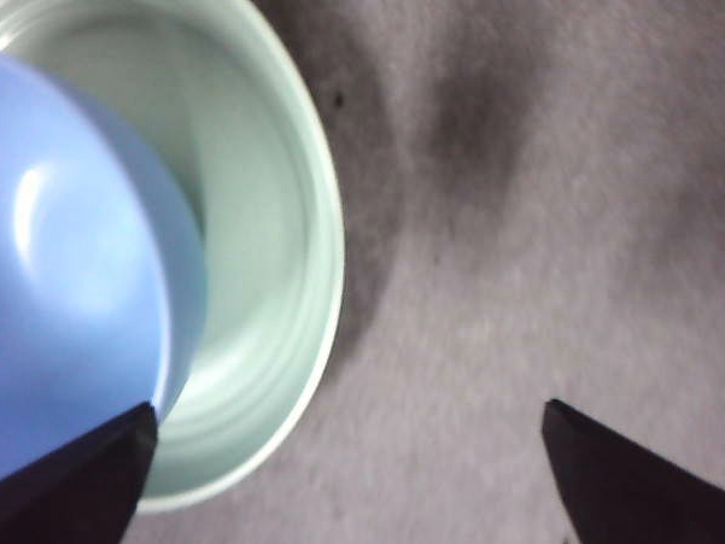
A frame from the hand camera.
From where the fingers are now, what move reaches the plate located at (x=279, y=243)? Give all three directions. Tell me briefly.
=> The move is 2.5 cm left, 1.8 cm up and 8.0 cm forward.
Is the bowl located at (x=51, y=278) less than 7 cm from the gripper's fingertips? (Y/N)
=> N
